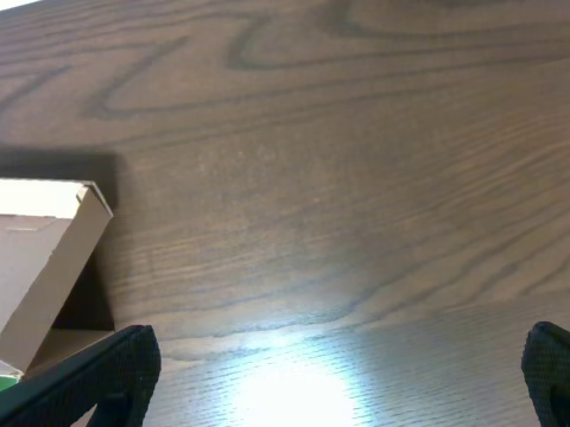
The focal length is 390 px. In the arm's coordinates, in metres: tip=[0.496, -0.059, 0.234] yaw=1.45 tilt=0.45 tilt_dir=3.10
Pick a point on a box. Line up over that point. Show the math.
Box: at (35, 221)
Where the gripper would land: (350, 256)
Gap right in the picture: about -0.272 m
Gap up in the picture: about 0.031 m
Picture right, in the arm's axes = (cos(yaw), sin(yaw)) = (cos(1.45), sin(1.45)) = (0.121, 0.993)
Picture up, in the arm's axes = (-sin(yaw), cos(yaw)) = (-0.993, 0.121)
Move = gap right * picture right + gap up * picture up = -0.272 * (0.121, 0.993) + 0.031 * (-0.993, 0.121) = (-0.064, -0.266) m
Target = tip + move = (0.496, -0.059) + (-0.064, -0.266) = (0.432, -0.325) m
Distance to move = sqrt((-0.064)^2 + (-0.266)^2) = 0.274 m
Lined up to begin with (within 0.02 m)? 0.274 >= 0.02, so no
